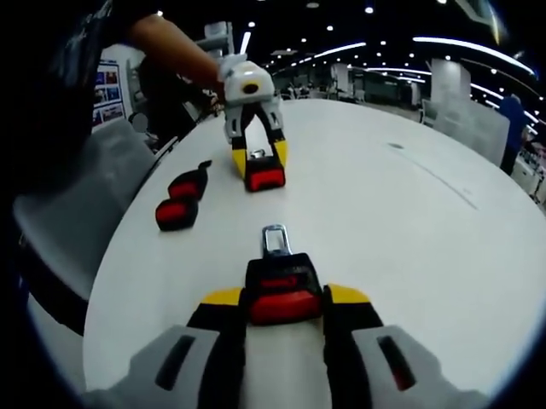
In camera coordinates, pixel (177,227) has a depth of 7.2 in.
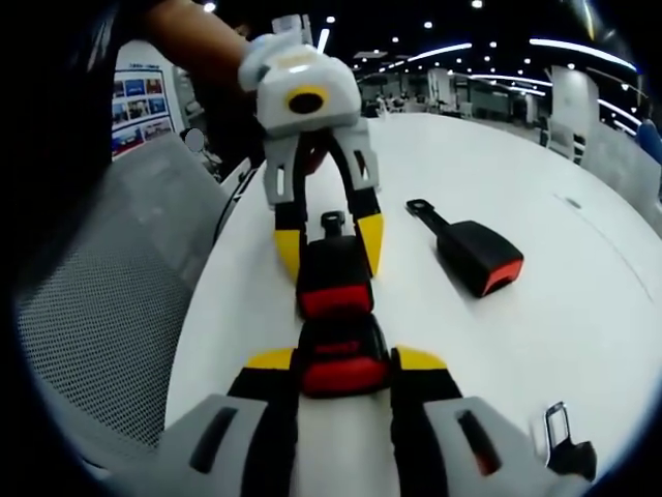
In camera coordinates, pixel (228,312) has a depth of 6.6 in.
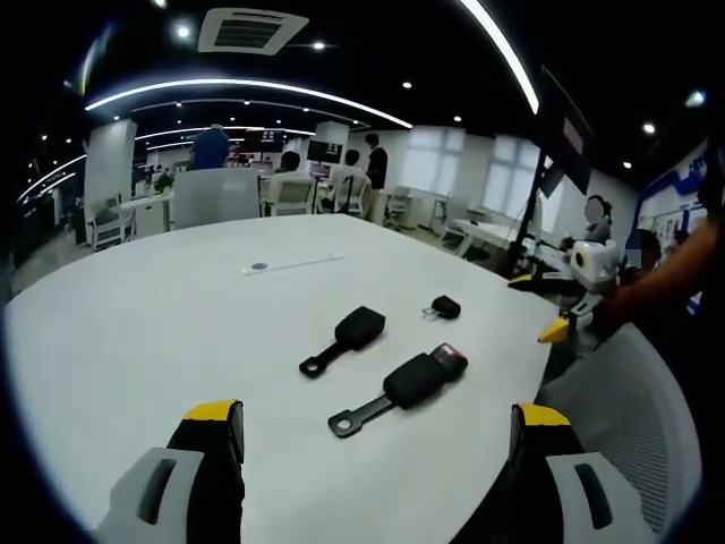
In camera coordinates, pixel (356,495) has a depth of 6.2 in.
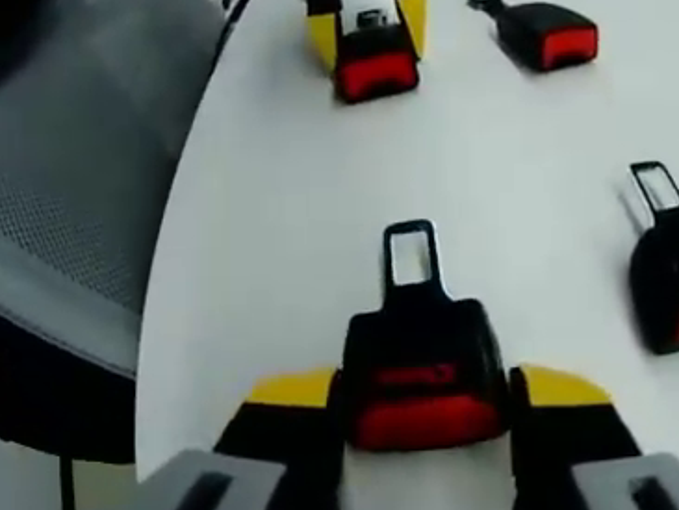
In camera coordinates, pixel (386,93) has a depth of 9.0 in.
